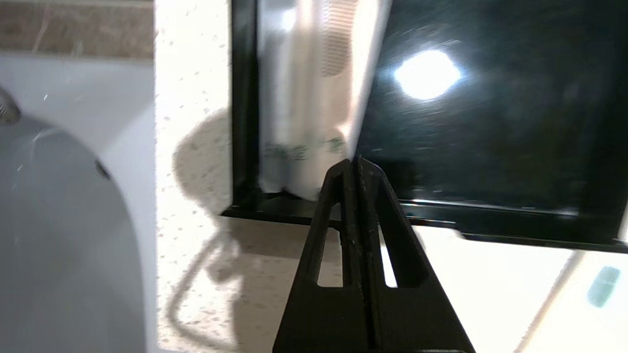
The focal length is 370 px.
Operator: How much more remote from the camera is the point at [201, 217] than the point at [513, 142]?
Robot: The range offset of the point at [201, 217] beyond the point at [513, 142] is 3.6 cm.
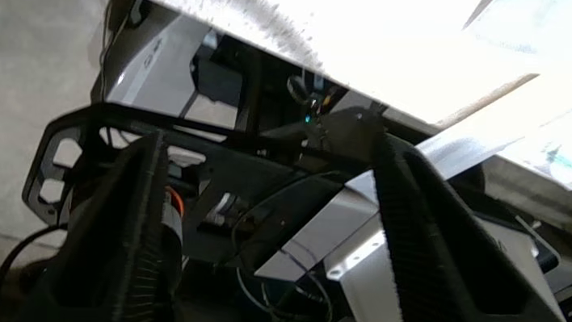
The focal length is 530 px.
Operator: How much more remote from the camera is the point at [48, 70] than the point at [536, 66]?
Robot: The range offset of the point at [48, 70] beyond the point at [536, 66] is 87.6 cm.
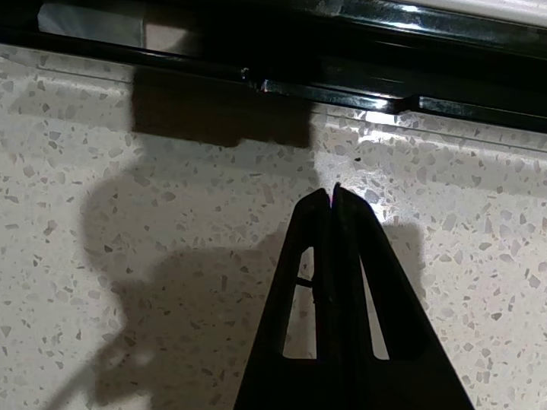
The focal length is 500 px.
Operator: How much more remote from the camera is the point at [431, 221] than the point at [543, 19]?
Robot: The range offset of the point at [431, 221] beyond the point at [543, 19] is 7.3 cm.
